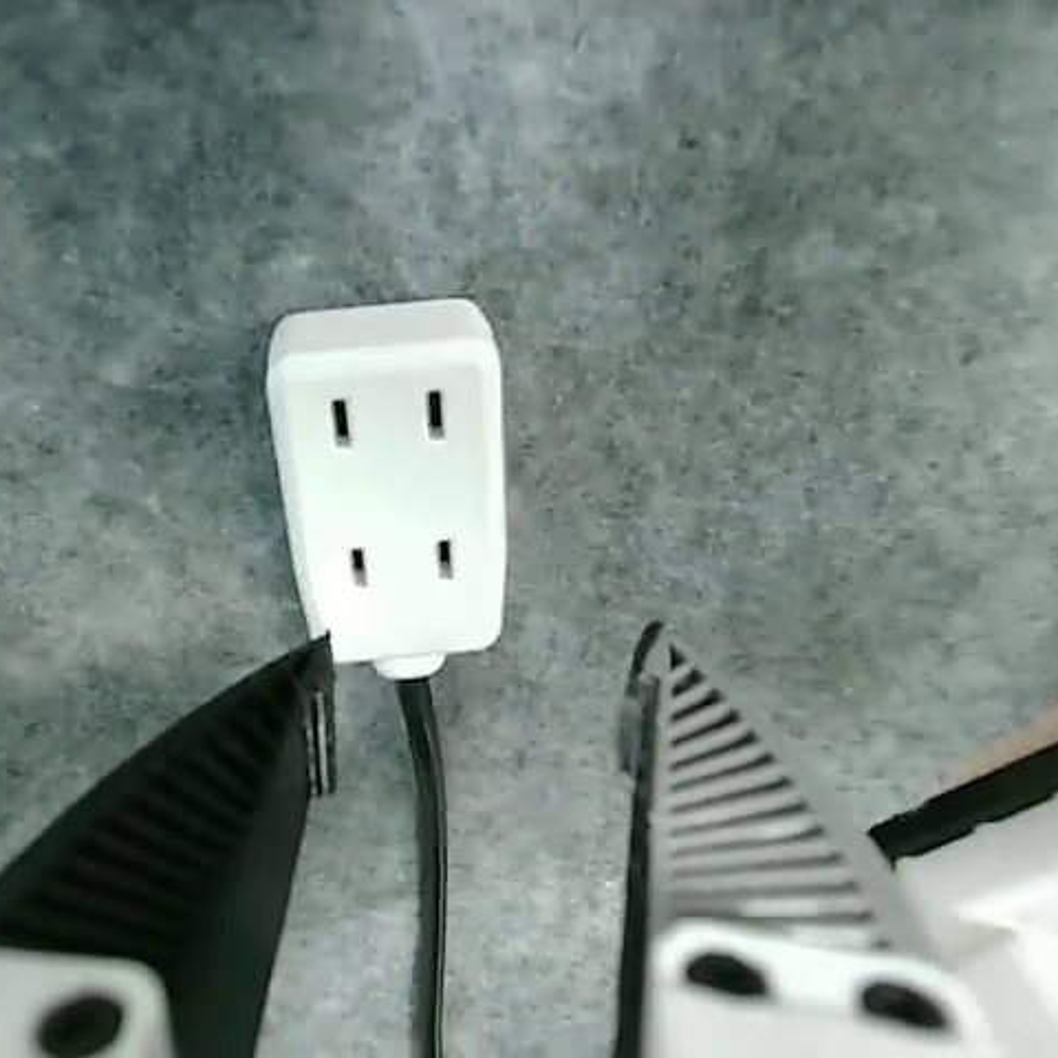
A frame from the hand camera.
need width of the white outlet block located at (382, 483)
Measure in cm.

3.0 cm

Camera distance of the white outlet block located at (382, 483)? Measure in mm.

133 mm

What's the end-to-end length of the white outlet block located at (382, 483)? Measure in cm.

5.7 cm

